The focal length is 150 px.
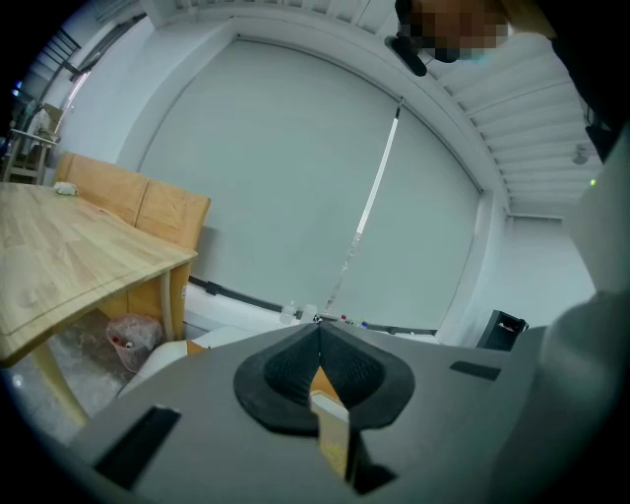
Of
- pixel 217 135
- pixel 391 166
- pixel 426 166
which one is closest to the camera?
pixel 217 135

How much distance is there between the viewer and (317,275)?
3.325 ft

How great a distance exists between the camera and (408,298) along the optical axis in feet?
4.16

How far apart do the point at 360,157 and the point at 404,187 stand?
17.82 inches

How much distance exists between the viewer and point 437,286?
4.493 feet

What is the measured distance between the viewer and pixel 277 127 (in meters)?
0.80

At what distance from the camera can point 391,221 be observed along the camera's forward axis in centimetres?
109.4

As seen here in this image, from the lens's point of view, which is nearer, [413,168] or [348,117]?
[348,117]

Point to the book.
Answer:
(333, 438)

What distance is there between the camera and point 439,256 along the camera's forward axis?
1.30 meters

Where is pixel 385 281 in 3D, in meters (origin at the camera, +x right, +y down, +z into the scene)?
(0.580, 0.258, 1.161)

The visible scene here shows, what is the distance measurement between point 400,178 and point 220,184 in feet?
4.36

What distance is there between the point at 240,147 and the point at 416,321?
2.23 m

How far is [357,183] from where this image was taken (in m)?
0.98

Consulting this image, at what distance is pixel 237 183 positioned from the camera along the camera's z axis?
2.662 ft

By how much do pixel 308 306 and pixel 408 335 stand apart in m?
1.34

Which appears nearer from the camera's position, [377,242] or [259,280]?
[259,280]

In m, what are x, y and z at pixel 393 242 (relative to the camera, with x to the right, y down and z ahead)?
(0.628, -0.061, 1.126)
